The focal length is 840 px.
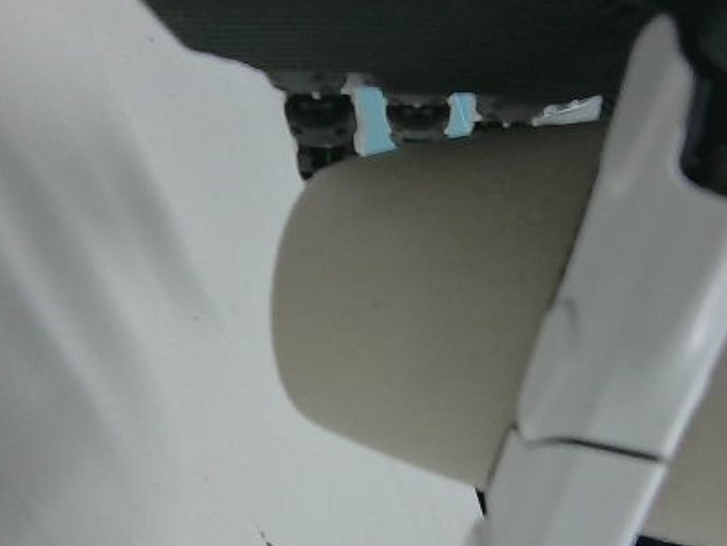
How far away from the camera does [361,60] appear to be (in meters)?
0.095

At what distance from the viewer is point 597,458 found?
0.082 metres

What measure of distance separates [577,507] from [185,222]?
26.8 centimetres

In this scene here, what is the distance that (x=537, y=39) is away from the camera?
0.087 meters

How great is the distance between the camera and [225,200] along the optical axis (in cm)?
37.5

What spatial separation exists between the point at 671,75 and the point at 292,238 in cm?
6.7

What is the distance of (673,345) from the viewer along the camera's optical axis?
76mm

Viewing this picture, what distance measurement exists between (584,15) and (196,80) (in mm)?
322

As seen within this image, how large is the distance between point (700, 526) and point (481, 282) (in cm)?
4.0

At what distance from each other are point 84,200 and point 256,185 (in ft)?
0.488

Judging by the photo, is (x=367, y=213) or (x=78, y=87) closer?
(x=367, y=213)

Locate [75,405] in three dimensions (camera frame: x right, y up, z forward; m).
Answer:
(-0.080, -0.037, 0.238)

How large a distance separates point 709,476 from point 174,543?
8.04 inches

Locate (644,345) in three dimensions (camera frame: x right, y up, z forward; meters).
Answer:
(0.026, -0.007, 0.077)

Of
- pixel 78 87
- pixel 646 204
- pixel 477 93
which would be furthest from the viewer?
pixel 78 87

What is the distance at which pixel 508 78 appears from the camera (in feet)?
0.313

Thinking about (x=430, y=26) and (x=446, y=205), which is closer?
(x=430, y=26)

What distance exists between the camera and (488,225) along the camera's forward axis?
10.8 cm

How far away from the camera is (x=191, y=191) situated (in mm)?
346

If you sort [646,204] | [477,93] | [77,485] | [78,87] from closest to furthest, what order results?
[646,204], [477,93], [77,485], [78,87]

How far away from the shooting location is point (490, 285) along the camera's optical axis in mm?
106

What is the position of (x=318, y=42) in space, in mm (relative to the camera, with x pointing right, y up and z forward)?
(-5, 25, 92)

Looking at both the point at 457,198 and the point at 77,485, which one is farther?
the point at 77,485
